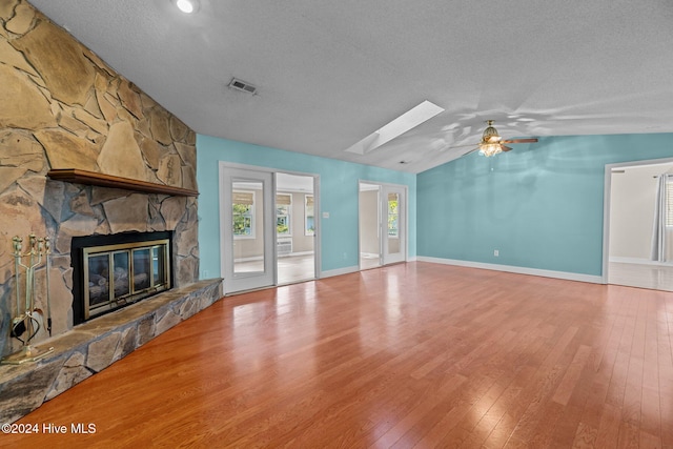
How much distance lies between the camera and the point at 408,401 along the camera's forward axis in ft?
6.26

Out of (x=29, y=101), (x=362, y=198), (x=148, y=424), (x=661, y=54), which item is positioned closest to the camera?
(x=148, y=424)

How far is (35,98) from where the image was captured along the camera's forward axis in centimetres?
209

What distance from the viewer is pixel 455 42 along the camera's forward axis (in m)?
2.49

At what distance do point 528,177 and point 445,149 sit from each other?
71.3 inches

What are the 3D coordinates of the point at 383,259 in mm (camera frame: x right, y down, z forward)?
(1192, 884, 7324)

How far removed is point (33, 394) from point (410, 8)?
3653mm

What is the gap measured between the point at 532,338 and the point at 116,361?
3.90 meters

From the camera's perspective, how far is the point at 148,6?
2.10 m

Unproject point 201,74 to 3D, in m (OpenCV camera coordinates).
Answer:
(-1.37, -1.53, 2.92)

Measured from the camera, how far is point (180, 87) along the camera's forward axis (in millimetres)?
3129

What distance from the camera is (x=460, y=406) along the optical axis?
1.86m

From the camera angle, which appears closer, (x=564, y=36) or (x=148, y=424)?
(x=148, y=424)

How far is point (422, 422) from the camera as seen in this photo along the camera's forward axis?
5.62 ft

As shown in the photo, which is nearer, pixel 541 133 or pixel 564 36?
pixel 564 36

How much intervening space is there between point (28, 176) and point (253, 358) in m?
2.17

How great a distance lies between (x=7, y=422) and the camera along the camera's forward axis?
168cm

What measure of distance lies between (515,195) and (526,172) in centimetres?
50

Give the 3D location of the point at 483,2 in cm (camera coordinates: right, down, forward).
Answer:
(104, -157, 203)

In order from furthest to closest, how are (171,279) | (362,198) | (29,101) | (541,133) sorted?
1. (362,198)
2. (541,133)
3. (171,279)
4. (29,101)

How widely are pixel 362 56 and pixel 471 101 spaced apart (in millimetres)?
1765

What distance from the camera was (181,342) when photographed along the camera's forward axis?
9.33 ft

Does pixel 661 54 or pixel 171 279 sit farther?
pixel 171 279
